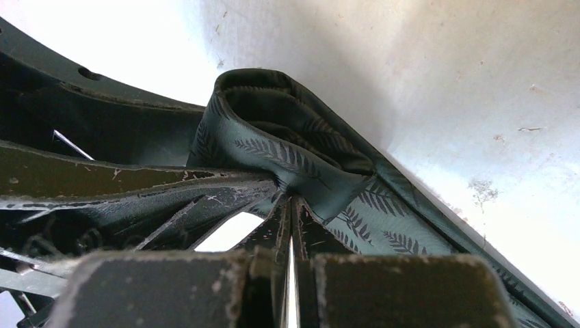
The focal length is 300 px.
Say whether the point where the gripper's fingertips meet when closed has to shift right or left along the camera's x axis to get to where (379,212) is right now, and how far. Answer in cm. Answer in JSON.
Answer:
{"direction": "right", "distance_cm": 4.3}

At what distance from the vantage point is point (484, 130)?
10.6 centimetres

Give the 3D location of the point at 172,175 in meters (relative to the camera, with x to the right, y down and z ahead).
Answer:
(-0.045, 0.004, 0.110)

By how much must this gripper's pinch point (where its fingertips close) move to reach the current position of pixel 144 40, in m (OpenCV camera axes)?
(-0.111, -0.111, 0.071)

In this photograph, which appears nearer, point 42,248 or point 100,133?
point 42,248

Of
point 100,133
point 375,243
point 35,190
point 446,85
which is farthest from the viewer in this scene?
point 375,243

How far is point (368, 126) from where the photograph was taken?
0.135 meters

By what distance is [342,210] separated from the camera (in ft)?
0.508

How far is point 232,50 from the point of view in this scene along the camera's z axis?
167 mm

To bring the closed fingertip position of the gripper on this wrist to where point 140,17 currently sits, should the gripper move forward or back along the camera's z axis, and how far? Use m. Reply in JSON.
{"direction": "forward", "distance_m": 0.061}

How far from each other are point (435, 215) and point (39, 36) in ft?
1.585

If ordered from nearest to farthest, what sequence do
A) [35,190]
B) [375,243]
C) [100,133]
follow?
[35,190] → [100,133] → [375,243]

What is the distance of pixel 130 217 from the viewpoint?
10.6cm

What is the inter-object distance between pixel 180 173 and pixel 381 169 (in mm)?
87

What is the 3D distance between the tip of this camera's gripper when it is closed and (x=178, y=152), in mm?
62

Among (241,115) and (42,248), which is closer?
(42,248)

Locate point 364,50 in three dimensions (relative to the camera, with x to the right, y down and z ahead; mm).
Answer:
(29, -47, 121)

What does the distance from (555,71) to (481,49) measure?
0.021m

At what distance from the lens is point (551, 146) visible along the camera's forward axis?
0.096 meters

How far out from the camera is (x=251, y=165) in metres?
0.130

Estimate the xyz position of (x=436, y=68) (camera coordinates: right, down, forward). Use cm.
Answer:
(5.3, -3.5, 10.7)

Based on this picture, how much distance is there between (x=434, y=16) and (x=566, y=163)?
65mm

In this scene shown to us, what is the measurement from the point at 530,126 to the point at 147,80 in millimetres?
255

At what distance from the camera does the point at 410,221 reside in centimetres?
13.5

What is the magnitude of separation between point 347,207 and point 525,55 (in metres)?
0.096

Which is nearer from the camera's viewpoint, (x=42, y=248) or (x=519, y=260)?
(x=42, y=248)

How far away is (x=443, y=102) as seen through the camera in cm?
11.0
